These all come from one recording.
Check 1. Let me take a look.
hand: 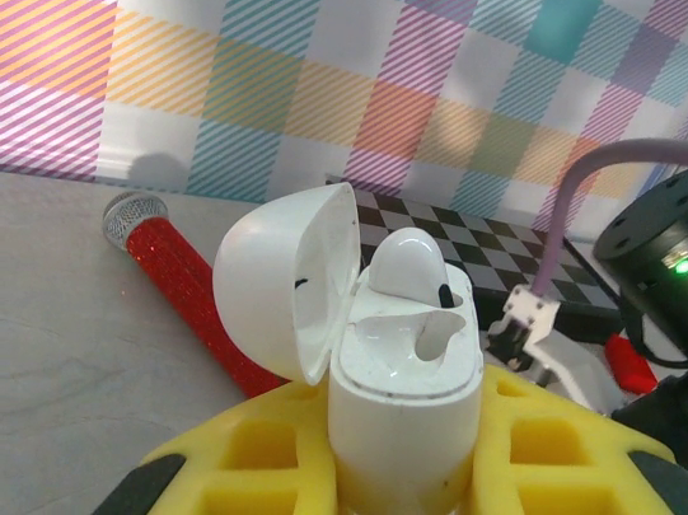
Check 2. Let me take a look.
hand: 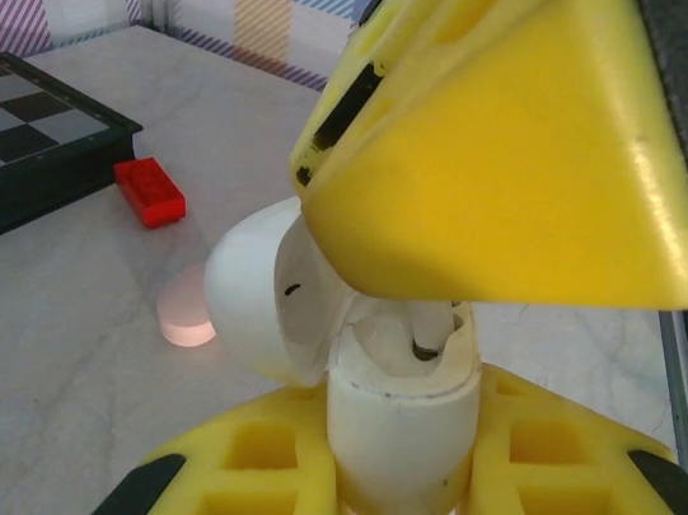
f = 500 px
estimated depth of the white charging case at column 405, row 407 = 0.06 m.
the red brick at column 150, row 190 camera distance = 0.39 m.
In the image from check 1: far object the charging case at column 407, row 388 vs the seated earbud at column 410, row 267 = The seated earbud.
